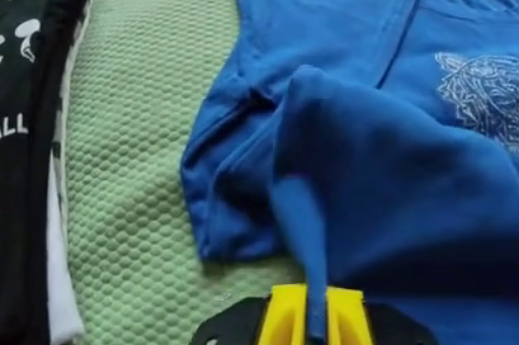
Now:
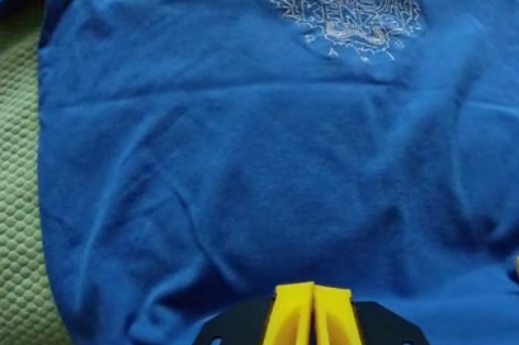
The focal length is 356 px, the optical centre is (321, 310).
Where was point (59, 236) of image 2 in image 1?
out of view
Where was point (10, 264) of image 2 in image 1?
out of view
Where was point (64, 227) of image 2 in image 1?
out of view
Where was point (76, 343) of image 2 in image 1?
out of view
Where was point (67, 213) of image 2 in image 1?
out of view
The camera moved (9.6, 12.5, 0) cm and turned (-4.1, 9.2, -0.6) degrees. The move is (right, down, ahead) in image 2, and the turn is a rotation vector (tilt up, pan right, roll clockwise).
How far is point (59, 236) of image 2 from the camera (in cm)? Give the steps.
In image 1: out of view, so can't triangulate
Estimated depth ≈ 19.3 cm
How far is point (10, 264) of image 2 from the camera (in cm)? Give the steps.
In image 1: out of view, so can't triangulate
Estimated depth ≈ 18.5 cm
